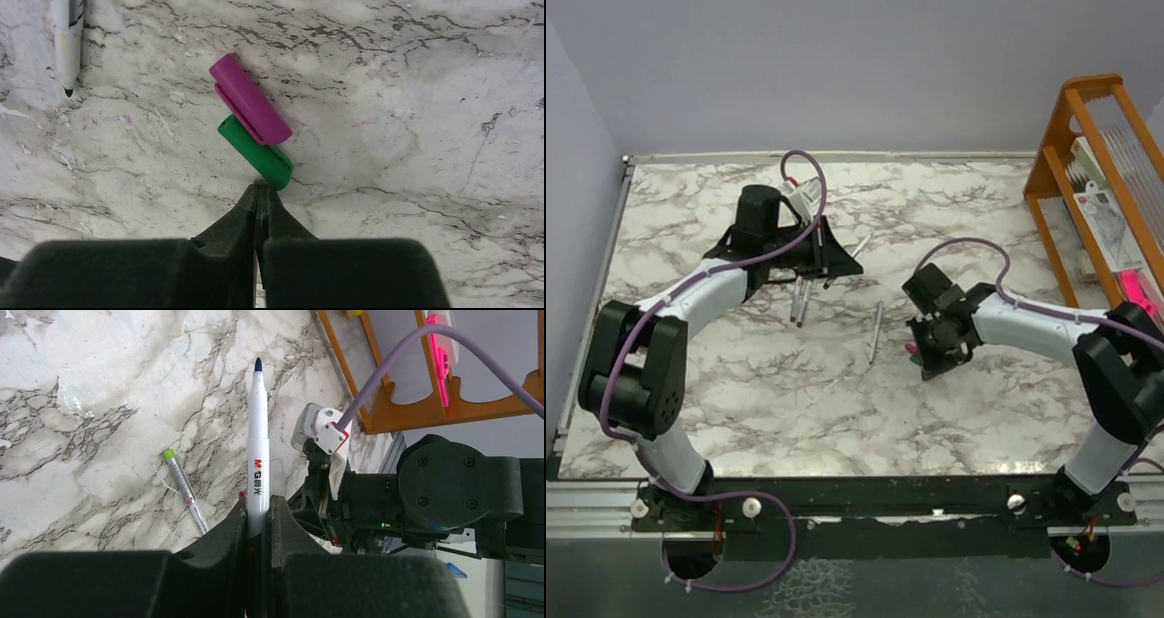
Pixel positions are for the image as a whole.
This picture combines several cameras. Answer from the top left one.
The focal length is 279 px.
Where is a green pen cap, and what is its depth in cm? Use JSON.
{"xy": [256, 152], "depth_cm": 12.7}
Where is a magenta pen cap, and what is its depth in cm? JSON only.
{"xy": [249, 100], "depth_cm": 11.1}
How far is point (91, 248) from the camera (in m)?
0.03
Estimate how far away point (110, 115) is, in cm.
13.7
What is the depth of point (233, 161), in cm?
14.2
